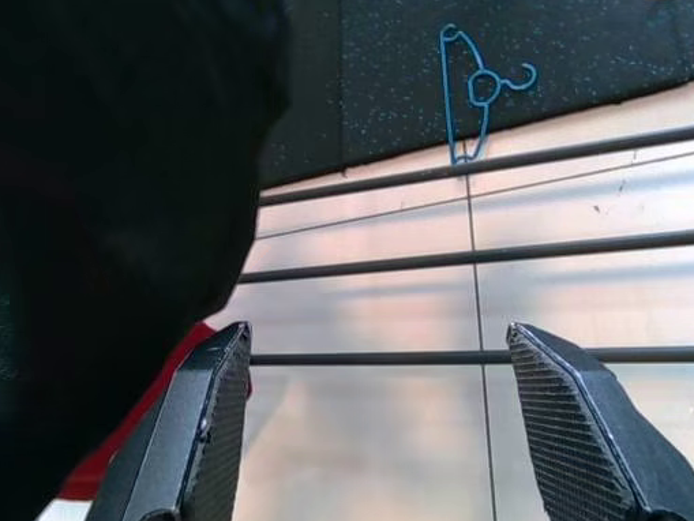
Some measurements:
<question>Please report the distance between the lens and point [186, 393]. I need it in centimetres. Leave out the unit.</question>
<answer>8.6</answer>
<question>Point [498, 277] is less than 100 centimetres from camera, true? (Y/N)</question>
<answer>Y</answer>
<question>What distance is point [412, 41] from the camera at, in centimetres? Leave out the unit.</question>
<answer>94.1</answer>
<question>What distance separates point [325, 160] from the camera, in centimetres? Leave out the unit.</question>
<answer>93.0</answer>
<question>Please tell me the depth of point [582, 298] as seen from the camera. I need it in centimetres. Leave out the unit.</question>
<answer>69.3</answer>
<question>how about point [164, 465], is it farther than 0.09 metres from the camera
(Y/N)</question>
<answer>N</answer>
